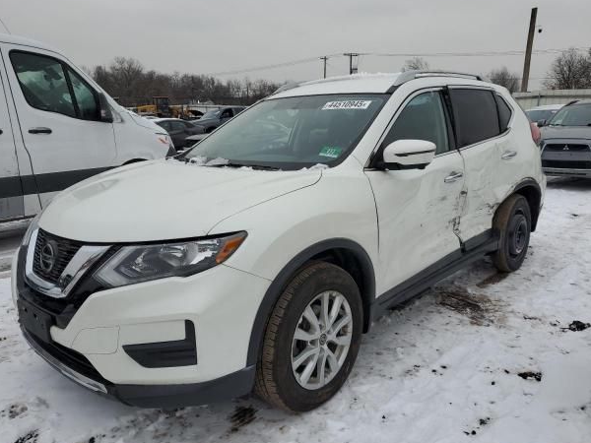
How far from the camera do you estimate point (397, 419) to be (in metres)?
2.33

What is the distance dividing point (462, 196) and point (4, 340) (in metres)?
3.38

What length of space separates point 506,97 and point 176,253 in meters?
3.66

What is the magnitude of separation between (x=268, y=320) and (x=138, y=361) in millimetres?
579

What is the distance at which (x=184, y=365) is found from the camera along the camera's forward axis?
1.89m

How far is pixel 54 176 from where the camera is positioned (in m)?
5.08

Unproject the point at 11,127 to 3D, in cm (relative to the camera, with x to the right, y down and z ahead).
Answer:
(-295, -98, 474)

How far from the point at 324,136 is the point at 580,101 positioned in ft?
30.7

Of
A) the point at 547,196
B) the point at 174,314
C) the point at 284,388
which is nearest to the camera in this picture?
the point at 174,314

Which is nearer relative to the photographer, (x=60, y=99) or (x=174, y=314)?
(x=174, y=314)

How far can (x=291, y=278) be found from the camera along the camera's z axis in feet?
7.18

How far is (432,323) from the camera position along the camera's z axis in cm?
340

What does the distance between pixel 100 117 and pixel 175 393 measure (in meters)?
4.45

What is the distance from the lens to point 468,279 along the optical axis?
169 inches

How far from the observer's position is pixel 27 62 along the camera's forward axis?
493 cm

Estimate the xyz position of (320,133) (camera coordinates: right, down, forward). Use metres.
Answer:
(0.16, -0.57, 2.94)

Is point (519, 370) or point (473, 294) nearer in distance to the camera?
point (519, 370)

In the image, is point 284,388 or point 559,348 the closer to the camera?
point 284,388

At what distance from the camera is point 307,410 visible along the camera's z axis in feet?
7.66

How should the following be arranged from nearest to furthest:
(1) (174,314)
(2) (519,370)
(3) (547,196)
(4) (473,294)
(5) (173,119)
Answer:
(1) (174,314) → (2) (519,370) → (4) (473,294) → (3) (547,196) → (5) (173,119)

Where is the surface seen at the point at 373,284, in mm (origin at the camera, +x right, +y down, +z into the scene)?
(452, 367, 2646)

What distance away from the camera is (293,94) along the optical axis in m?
3.56

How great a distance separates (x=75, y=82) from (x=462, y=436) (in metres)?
5.29
